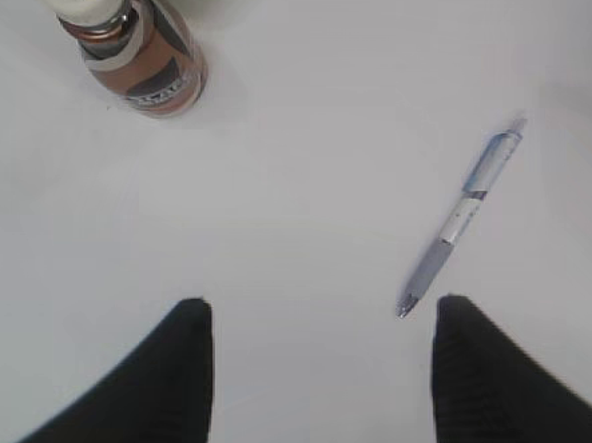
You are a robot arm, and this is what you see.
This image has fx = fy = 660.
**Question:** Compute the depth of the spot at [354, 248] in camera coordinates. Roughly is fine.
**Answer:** The spot at [354, 248] is at a depth of 0.42 metres.

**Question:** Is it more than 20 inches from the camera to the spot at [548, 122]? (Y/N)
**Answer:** N

